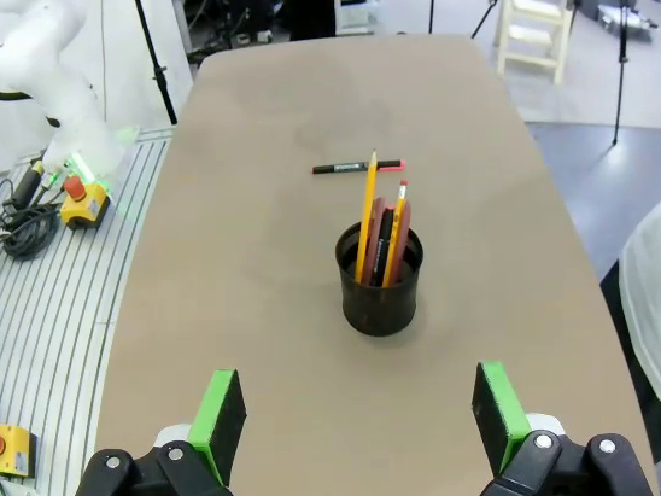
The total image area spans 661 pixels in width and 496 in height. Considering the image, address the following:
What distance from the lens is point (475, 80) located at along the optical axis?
29.95 inches

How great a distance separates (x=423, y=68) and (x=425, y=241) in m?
0.438

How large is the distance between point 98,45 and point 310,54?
1.331 m

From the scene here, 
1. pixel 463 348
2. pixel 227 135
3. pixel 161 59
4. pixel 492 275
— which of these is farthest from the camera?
pixel 161 59

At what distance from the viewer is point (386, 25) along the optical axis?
9.845 feet

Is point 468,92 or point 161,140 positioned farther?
point 161,140

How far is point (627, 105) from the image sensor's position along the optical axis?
7.561ft

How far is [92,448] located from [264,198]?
1.477ft

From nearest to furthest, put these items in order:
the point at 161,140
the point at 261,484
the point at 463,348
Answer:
1. the point at 261,484
2. the point at 463,348
3. the point at 161,140

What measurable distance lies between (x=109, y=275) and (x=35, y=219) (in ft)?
0.910

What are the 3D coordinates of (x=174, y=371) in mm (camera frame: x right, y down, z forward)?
(-175, 136, 455)

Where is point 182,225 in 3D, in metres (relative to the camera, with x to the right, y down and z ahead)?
(-0.206, -0.032, 0.588)

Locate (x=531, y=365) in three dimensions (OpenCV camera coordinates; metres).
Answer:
(0.213, 0.125, 0.420)

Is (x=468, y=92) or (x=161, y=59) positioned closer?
(x=468, y=92)

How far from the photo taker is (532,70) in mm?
2558

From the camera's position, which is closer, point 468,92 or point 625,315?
point 625,315

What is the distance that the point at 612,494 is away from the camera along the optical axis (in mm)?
69

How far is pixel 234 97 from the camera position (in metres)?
0.777

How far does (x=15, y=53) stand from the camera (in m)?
0.564

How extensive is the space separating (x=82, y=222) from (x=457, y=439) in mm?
778

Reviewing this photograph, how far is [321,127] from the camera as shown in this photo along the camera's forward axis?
0.695 meters

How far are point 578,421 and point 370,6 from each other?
11.797 feet

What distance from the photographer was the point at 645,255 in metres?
0.516
